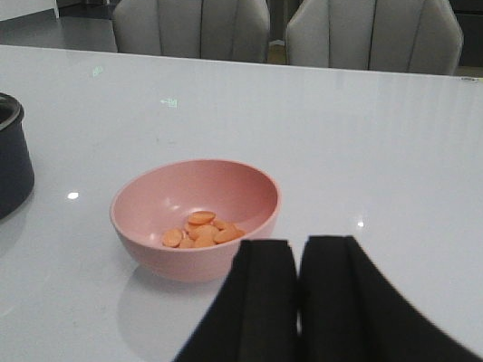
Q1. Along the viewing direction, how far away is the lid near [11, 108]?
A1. approximately 43.9 cm

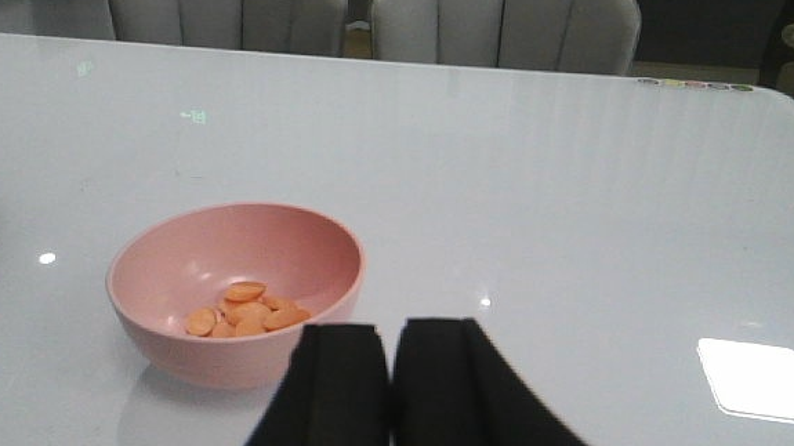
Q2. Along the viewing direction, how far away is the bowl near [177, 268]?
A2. approximately 40.1 cm

